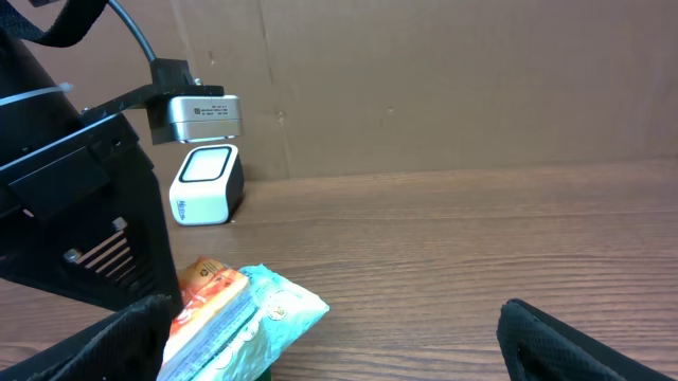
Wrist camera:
Input: How long is a straight line from the fingertips to the green wipes packet seen at (290, 310)?
Output: 114 millimetres
